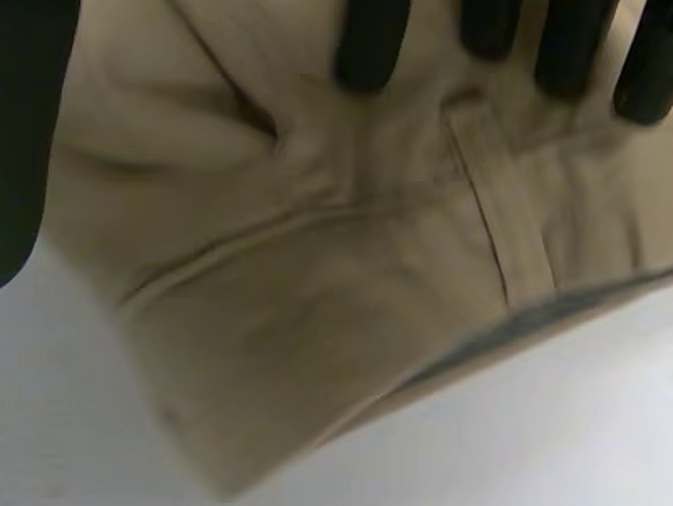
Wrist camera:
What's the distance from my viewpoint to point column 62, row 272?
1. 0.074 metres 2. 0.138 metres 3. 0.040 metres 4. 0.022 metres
2
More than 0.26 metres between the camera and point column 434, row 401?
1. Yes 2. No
2
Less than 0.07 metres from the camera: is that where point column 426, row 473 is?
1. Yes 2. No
2
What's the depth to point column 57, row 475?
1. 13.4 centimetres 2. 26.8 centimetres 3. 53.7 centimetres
1
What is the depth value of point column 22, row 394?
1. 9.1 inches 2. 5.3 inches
2
